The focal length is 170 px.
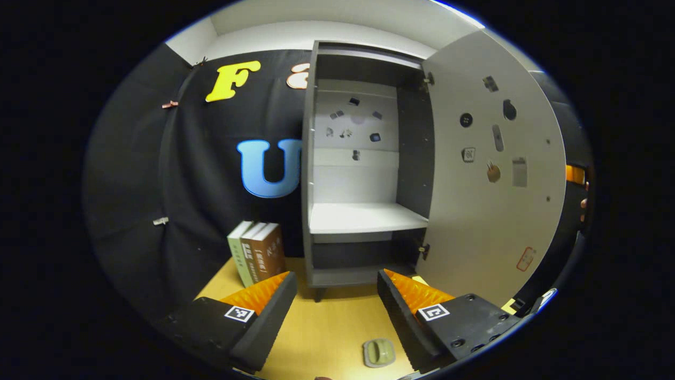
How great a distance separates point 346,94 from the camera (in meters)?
0.650

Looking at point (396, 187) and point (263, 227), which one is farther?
point (396, 187)

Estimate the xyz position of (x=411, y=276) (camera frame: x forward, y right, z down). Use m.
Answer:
(0.450, 0.239, 0.315)

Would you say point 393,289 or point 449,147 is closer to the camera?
point 393,289

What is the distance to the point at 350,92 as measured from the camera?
0.651 metres

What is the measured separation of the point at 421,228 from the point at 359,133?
19.33 inches

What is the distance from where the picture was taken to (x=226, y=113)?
64.2cm

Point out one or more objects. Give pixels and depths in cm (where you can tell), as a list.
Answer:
- grey cabinet (363, 217): 52.0 cm
- clear wrapper (378, 352)
- yellow table (321, 329)

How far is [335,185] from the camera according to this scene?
2.294ft

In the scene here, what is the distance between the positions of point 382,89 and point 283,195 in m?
0.746

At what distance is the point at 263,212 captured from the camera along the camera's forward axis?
0.768 metres

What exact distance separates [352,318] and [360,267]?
207 mm

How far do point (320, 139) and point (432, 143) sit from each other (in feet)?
1.409

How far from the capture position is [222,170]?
685 mm

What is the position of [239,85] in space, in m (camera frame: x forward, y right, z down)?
(0.628, -0.514, -0.628)

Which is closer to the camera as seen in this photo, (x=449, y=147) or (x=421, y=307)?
(x=421, y=307)

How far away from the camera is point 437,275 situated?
1.187ft

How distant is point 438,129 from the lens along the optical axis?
0.405 meters
